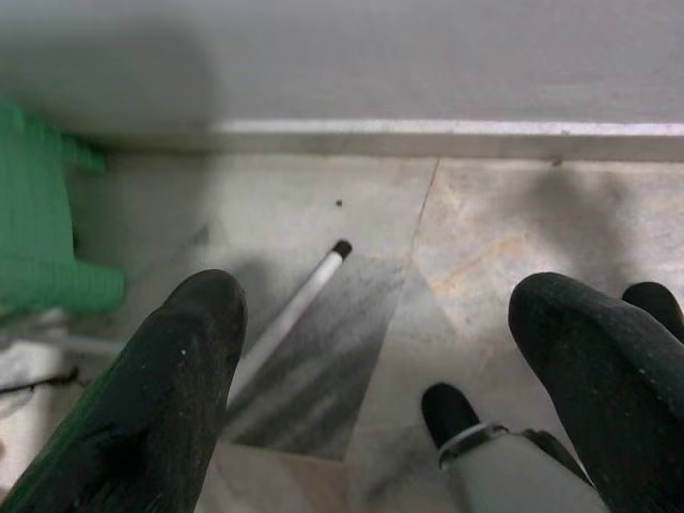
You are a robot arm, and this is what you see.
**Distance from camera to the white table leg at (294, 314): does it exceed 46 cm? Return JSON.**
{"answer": true}

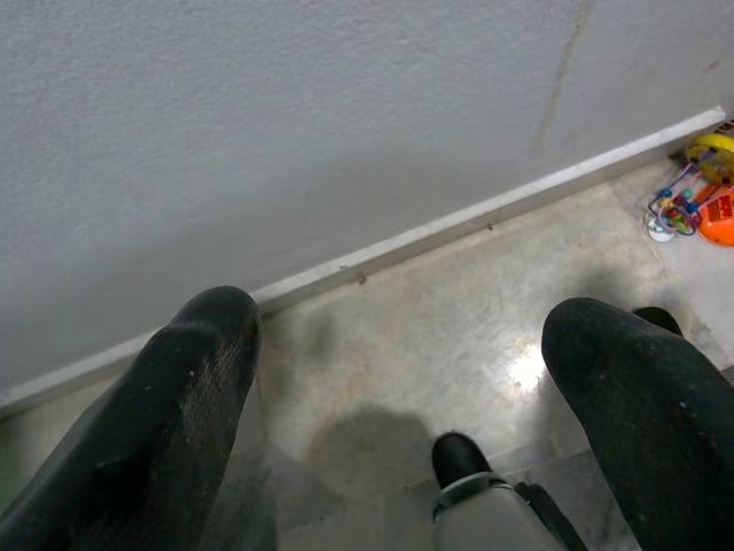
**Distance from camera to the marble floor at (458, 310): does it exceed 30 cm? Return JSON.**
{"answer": true}

